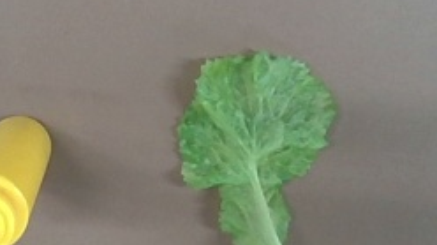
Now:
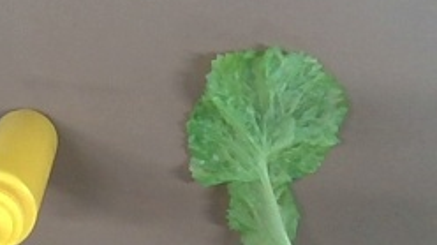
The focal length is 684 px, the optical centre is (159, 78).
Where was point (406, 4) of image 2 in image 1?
[391, 8]
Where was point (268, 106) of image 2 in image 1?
[257, 110]
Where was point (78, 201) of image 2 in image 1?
[71, 205]
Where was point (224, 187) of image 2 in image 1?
[215, 190]
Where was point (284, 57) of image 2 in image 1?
[272, 61]
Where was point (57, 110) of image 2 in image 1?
[50, 116]
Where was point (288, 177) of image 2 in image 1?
[278, 179]
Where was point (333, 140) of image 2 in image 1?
[322, 142]
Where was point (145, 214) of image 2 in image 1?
[138, 217]
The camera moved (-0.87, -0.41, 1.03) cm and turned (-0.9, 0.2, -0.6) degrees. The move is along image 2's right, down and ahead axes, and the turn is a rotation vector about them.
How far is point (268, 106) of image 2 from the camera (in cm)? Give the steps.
Same point in image 1: (257, 110)
Lens distortion: small
Without the rotation = (257, 110) rotated by (0.9, -0.2, 0.6) degrees = (254, 100)
Shift in x = 254 − 268 = -14 px
Pixels from centre = 254 − 159 = 95 px
Depth = (focal length × move right − pixels from centre × move ahead) ÷ shift = (684 × (-0.87) − 95 × 1.03) ÷ (-14) = (-595.08 − 97.85) ÷ (-14) = -692.93 ÷ (-14) = 49.5 cm
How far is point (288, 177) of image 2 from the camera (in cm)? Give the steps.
Same point in image 1: (278, 179)
Lens distortion: small
Without the rotation = (278, 179) rotated by (0.9, -0.2, 0.6) degrees = (274, 169)
Shift in x = 274 − 288 = -14 px
Pixels from centre = 274 − 159 = 115 px
Depth = (focal length × move right − pixels from centre × move ahead) ÷ shift = (684 × (-0.87) − 115 × 1.03) ÷ (-14) = (-595.08 − 118.45) ÷ (-14) = -713.53 ÷ (-14) = 51.0 cm
